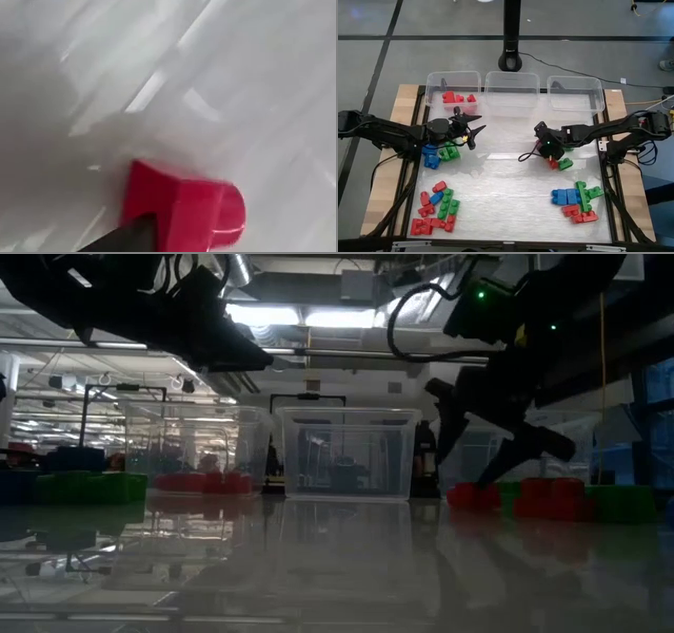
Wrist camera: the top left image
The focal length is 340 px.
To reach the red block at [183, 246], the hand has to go left.
